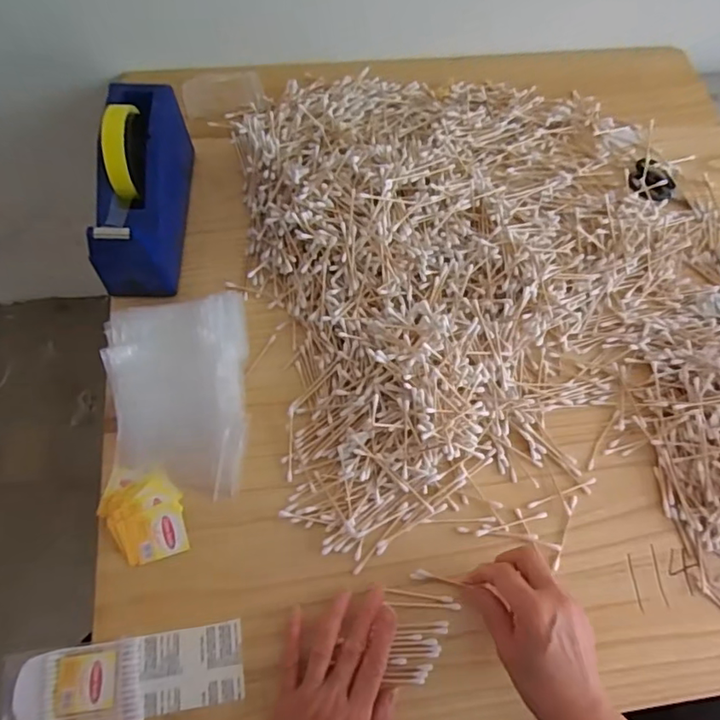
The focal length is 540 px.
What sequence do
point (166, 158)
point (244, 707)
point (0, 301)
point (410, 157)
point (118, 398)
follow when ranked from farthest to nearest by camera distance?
point (0, 301) > point (410, 157) > point (166, 158) > point (118, 398) > point (244, 707)

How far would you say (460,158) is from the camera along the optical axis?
623 mm

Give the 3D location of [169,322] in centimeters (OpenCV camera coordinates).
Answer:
(-17.8, -3.5, 50.3)

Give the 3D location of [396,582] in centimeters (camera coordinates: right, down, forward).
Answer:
(3.2, 19.2, 45.9)

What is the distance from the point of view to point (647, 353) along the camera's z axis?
54.4 centimetres

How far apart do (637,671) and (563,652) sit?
0.400ft

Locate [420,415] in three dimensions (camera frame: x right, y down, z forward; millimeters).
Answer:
(54, 49, 475)

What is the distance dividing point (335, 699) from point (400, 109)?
2.045ft

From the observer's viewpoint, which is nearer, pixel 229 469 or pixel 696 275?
pixel 229 469

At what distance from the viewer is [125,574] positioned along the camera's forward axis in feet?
1.477

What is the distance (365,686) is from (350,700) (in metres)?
0.015

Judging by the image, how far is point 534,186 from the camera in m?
0.633

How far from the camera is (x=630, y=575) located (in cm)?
46.8

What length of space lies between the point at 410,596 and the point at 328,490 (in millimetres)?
114

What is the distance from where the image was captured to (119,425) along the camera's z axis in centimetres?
47.7

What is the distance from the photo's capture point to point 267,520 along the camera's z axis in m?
0.474

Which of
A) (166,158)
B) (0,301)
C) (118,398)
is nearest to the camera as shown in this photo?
(118,398)

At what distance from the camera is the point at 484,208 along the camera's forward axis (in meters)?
0.589

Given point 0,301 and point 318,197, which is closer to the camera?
point 318,197

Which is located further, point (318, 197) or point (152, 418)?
point (318, 197)

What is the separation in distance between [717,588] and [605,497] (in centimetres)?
11.4

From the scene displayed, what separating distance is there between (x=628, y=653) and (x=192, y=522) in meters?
0.386

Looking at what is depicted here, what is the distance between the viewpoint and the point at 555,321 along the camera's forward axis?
545mm
